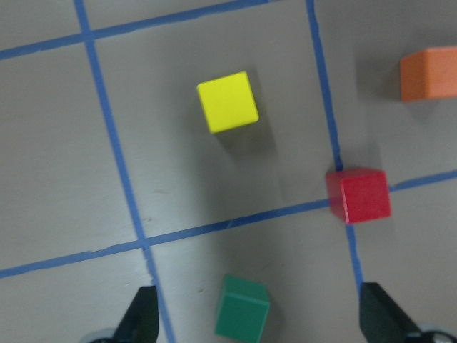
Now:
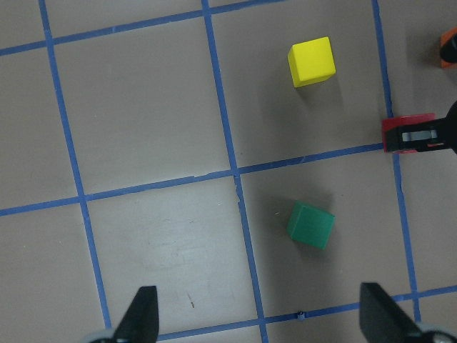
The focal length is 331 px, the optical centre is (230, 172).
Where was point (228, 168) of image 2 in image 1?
[135, 238]
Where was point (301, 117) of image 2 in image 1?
[225, 171]
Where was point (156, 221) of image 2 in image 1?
[47, 309]
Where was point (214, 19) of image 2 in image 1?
[99, 46]
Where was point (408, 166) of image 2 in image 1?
[363, 225]
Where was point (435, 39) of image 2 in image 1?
[392, 64]
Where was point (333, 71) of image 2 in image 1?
[255, 117]
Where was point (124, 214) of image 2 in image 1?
[6, 301]
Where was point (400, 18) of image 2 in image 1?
[346, 38]
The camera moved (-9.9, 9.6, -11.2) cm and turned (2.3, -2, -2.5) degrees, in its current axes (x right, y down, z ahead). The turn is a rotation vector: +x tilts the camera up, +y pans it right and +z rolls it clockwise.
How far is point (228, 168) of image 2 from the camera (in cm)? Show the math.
Same point in image 1: (135, 238)
Lens distortion: small
Without the rotation = (135, 238) rotated by (-2.3, 2, 2.5) degrees = (144, 247)
Shift in x = 144 - 228 = -84 px
Pixels from centre = 144 - 230 = -86 px
Depth = (focal length * move right - pixels from centre * move ahead) / shift = (331 * (-9.9) - (-86) * (-11.2)) / (-84) = (-3276.9 - 963.2) / (-84) = -4240.1 / (-84) = 50.5 cm
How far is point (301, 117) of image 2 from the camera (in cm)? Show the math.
Same point in image 1: (225, 171)
Lens distortion: small
Without the rotation = (225, 171) rotated by (-2.3, 2, 2.5) degrees = (236, 184)
Shift in y = 184 - 117 = 67 px
Pixels from centre = 184 - 172 = 12 px
Depth = (focal length * move down - pixels from centre * move ahead) / shift = (331 * 9.6 - 12 * (-11.2)) / 67 = (3177.6 - (-134.4)) / 67 = 3312 / 67 = 49.4 cm
